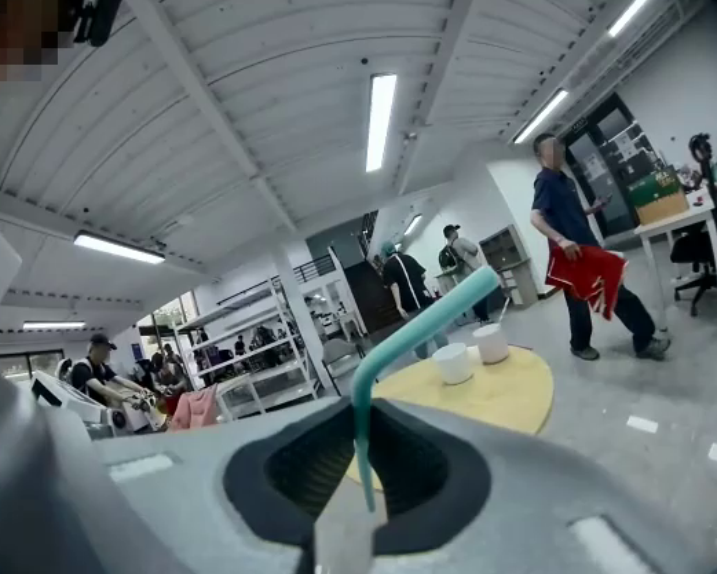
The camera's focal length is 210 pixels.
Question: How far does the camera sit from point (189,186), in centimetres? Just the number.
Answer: 192.5

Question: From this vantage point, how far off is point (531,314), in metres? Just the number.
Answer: 2.557

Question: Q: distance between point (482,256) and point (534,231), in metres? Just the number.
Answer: 1.159

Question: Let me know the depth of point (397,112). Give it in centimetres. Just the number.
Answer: 217.4

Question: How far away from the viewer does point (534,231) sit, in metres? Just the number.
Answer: 2.938

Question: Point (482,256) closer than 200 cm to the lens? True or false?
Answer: False.

